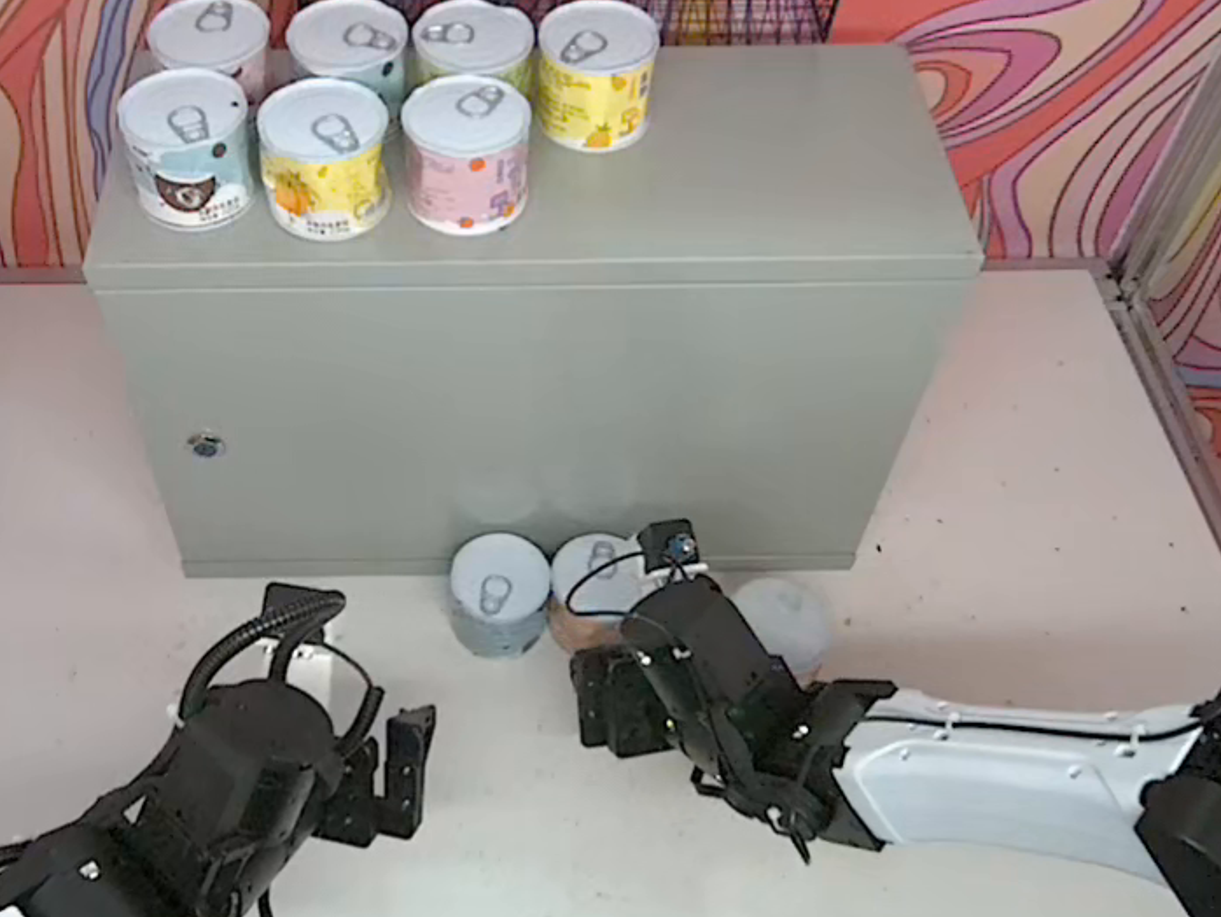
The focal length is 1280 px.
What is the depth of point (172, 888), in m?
0.605
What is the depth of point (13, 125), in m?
1.139
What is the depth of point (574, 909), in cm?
86.3
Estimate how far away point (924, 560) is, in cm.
104.4
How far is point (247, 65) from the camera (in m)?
0.781
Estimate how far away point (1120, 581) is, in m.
1.035
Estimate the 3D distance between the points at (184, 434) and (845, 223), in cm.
45.9
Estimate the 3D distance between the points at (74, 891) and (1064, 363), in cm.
97.6
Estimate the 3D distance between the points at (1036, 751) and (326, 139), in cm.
47.9
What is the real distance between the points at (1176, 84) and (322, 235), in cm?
83.0
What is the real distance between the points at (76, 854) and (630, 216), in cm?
46.9
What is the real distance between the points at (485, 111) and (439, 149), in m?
0.043
